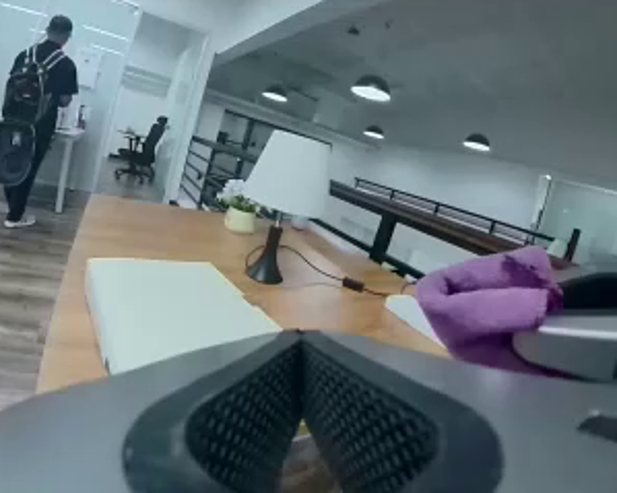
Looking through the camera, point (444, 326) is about 184 mm away.
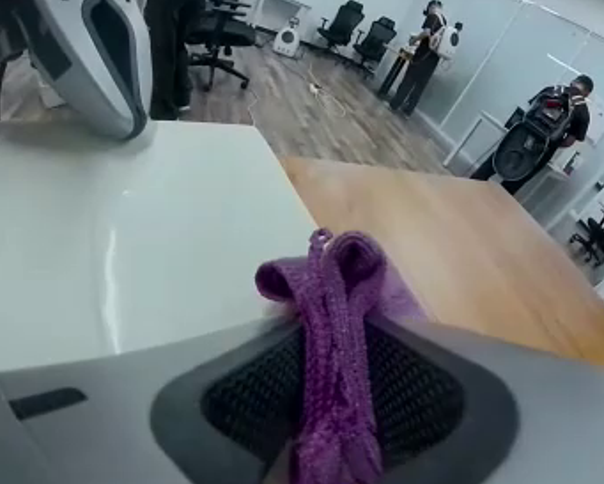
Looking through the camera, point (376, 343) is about 98 mm away.
